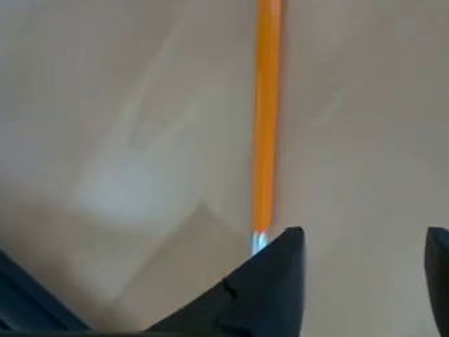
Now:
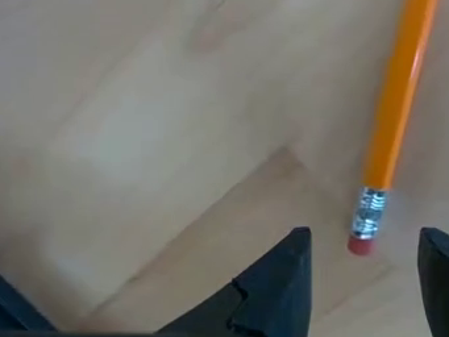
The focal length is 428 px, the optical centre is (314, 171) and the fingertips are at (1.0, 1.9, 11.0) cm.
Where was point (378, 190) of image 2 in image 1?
[262, 233]
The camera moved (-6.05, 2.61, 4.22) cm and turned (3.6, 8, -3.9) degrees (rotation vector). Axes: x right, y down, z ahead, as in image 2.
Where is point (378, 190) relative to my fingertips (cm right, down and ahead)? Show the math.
Match in image 1: (262, 233)
Lens distortion: small
With the camera's turn undone = (262, 233) rotated by (-3.6, -8, 3.9) degrees = (194, 257)
Shift in x = 194 - 378 = -184 px
Pixels from centre = 194 - 314 = -120 px
Depth = (focal length × move right - pixels from centre × move ahead) / shift = (428 × (-6.05) - (-120) × 4.22) / (-184) = (-2589.4 - (-506.4)) / (-184) = -2083 / (-184) = 11.3 cm
Right of the camera = (x - centre x) × depth / focal length = (378 - 314) × 11.3 / 428 = 1.7 cm
Down from the camera = (y - centre y) × depth / focal length = (190 - 171) × 11.3 / 428 = 0.5 cm
Offset = (right, down, depth) - fingertips = (1.7, 0.5, 11.3) - (1.0, 1.9, 11.0) = (0.7, -1.4, 0.3) cm
Is that point where the fingertips would close? maybe
